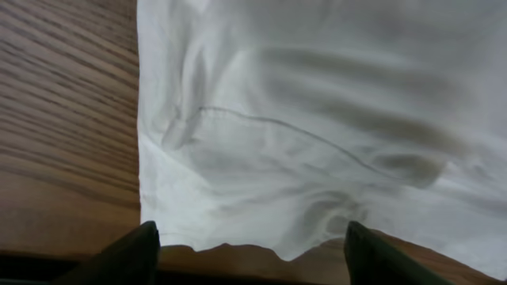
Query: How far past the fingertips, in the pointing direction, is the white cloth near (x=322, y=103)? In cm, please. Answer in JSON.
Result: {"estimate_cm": 7.3}
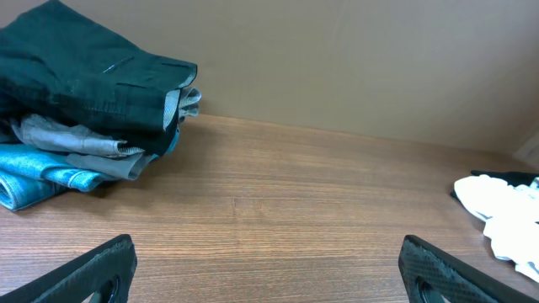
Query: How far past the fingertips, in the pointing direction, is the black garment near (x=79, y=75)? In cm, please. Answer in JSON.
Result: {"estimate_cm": 22.3}
